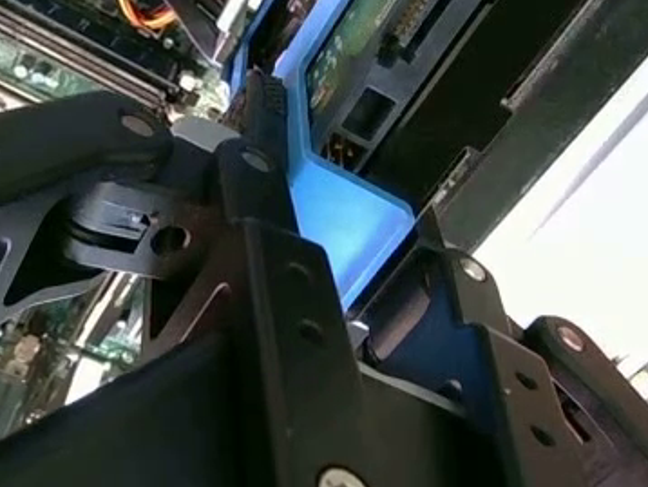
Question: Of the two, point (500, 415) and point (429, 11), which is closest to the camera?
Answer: point (500, 415)

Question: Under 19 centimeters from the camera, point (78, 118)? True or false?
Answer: true

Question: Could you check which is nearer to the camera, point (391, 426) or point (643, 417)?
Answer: point (391, 426)

